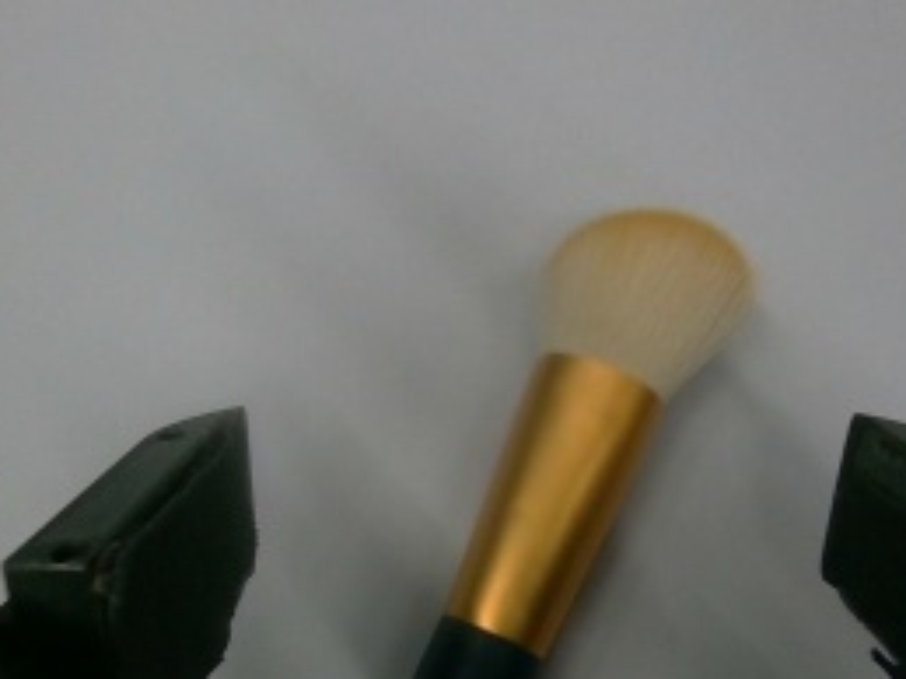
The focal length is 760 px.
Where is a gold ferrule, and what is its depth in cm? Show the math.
Location: (585, 414)
Edge pixels: (495, 630), (608, 366)
Span in pixels = sqrt((608 - 495)^2 + (630 - 366)^2) = 287 px
Physical span: about 4.5 cm
Depth = focal length * physical span / span in pixels = 760 * 4.5 / 287 = 11.9 cm
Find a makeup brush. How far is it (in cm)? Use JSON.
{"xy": [648, 288], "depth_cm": 12.3}
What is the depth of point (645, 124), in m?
0.160
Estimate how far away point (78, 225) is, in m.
0.150
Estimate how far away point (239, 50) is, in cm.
16.5
